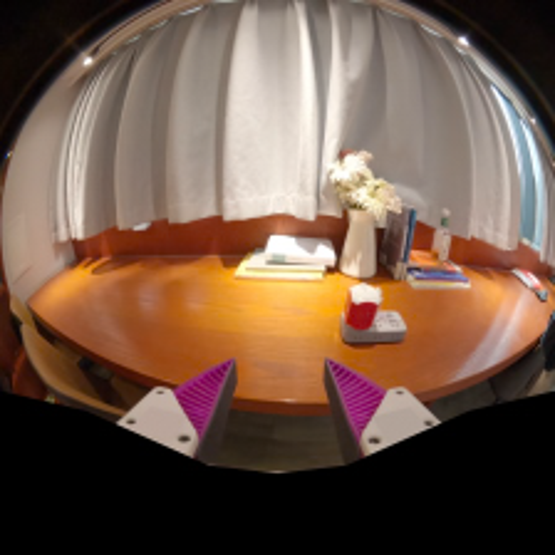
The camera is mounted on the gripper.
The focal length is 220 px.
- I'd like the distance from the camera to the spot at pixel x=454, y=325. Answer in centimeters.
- 40.5 cm
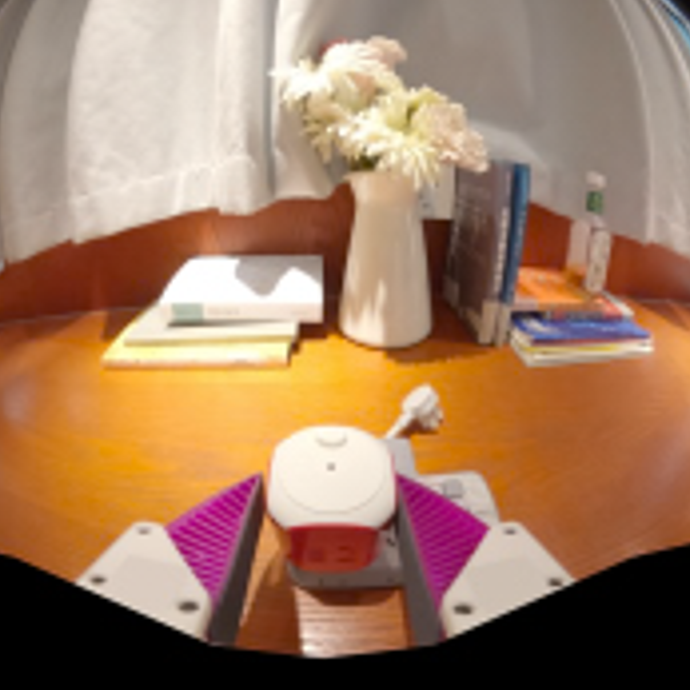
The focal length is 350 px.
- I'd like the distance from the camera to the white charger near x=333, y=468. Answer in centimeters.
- 14.9 cm
